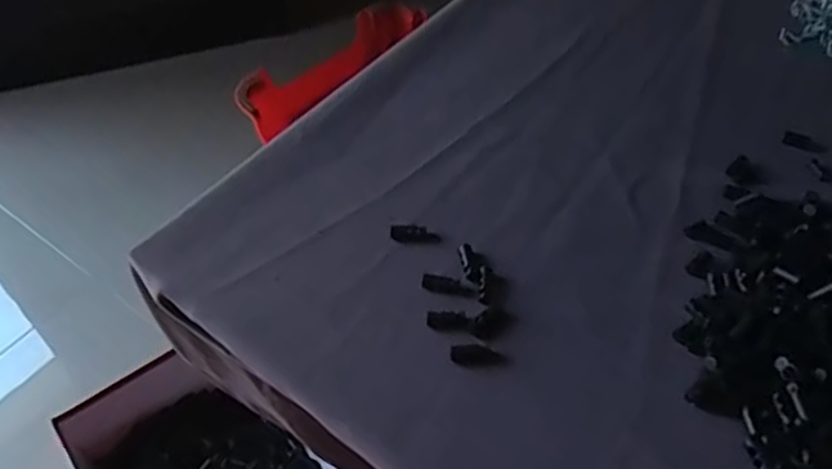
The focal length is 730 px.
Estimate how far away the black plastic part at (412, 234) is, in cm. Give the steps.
Edge pixels: (390, 235), (439, 235)
Actual size ≈ 3.3 cm
Size in pixels = 439 − 390 = 49 px
Depth = focal length × actual size ÷ size in pixels = 730 × 3.3 ÷ 49 = 49.2 cm
